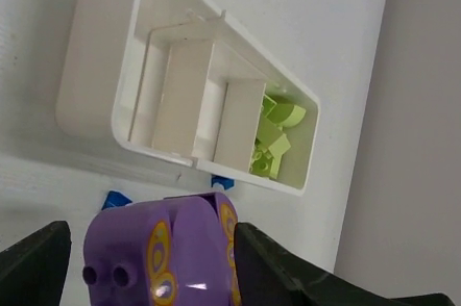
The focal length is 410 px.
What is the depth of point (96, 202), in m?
0.27
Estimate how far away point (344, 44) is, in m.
0.63
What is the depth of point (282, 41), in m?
0.46
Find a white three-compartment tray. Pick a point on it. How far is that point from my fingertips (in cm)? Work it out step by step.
Where the fingertips would meet: pixel (157, 229), depth ≈ 14.9 cm
White three-compartment tray: pixel (167, 79), depth ≈ 29.7 cm
Ahead = object depth − fingertip depth = 29.7 − 14.9 = 14.8 cm
Right of the fingertips ≈ 0.2 cm
Down from the fingertips ≈ -9.3 cm
Straight-line distance = √(ahead² + right² + down²) = √(14.8² + 0.2² + (-9.3)²) = 17.5 cm
